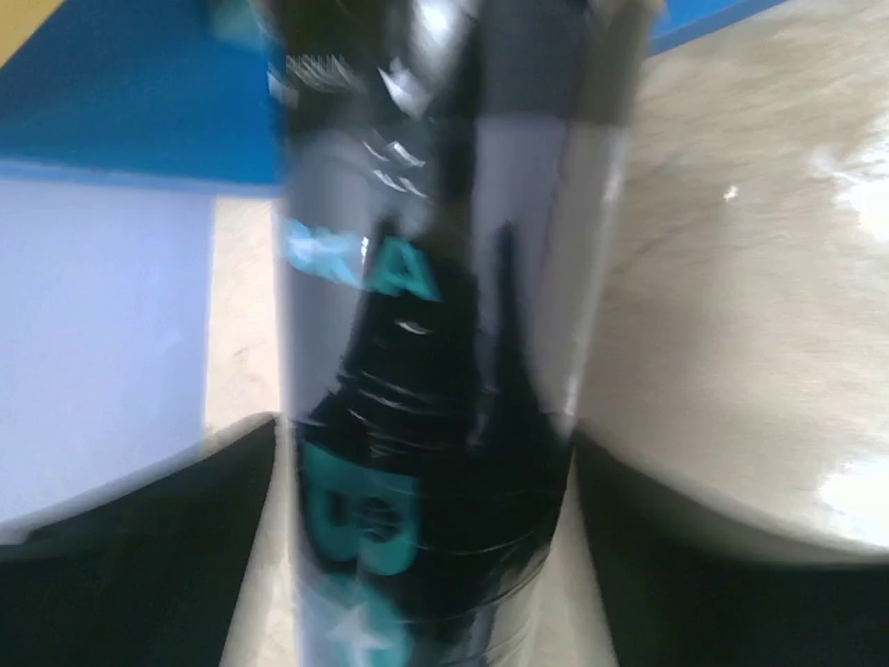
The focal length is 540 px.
Prompt: Looking at this frame, how far are the fingertips from the tube seen at (396, 214)?
[A] 0.9 cm
[B] 7.4 cm
[C] 3.6 cm
[D] 1.8 cm
Response: [B]

